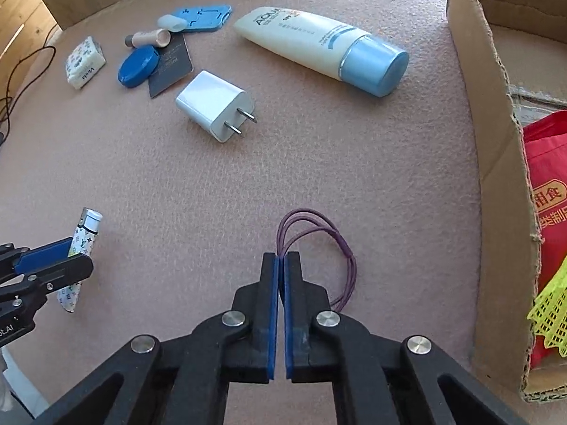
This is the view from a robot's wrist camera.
Compared to the dark card located at (173,71), is the cream tube located at (317,47) more to the left or to the right in this photo?
Answer:
right
In the wrist camera image, does the cream tube located at (317,47) need to be moved right or left to be at the open cardboard box located at (496,123)?
Answer:
right
Where is the tissue pack located at (86,69) relative to the white charger located at (215,106) in the image, left or right?
Answer:
left
is the open cardboard box located at (496,123) closer to the camera than the cream tube located at (317,47) or farther? one word please
Answer:
closer
Moving the cream tube located at (317,47) toward the blue lid located at (139,66): is that a move to the left or to the right in this view?
Answer:
left
The open cardboard box located at (496,123) remains still. In the picture, must the cream tube located at (317,47) travel down or up to get to it?
Answer:
down
With the white charger located at (215,106) as the destination, does the tissue pack located at (86,69) travel closer to the camera or farther from the camera?
Answer:
closer
